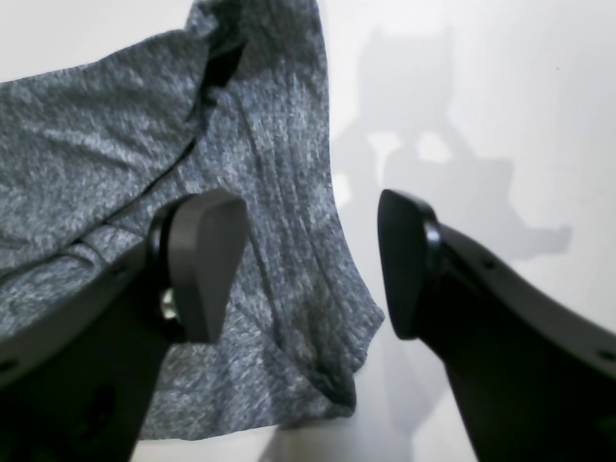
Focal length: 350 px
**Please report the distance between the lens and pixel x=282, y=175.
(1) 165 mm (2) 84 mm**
1

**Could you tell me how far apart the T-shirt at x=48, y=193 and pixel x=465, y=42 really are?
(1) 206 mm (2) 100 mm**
1

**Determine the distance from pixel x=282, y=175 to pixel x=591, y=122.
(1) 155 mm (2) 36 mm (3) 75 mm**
1

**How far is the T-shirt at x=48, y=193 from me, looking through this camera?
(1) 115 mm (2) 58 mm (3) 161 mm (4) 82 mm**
3

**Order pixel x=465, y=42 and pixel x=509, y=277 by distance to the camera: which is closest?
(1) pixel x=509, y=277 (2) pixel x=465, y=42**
1

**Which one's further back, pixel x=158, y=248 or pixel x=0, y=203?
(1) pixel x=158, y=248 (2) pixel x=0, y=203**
2

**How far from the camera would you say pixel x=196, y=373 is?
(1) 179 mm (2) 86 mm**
1

